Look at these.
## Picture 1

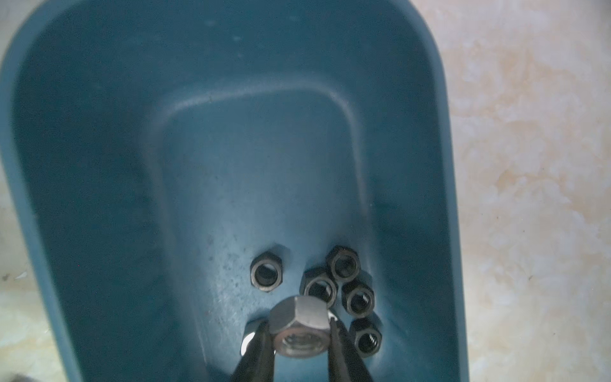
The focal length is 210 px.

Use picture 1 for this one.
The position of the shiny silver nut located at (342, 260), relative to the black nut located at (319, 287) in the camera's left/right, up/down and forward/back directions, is 0.017 m to the right, 0.017 m up and 0.001 m forward.
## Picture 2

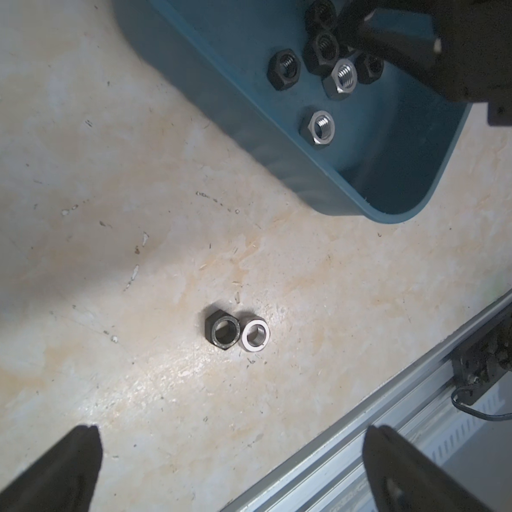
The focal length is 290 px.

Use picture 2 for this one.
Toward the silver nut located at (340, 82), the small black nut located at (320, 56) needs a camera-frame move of 0.023 m to the right, 0.005 m down and 0.021 m forward.
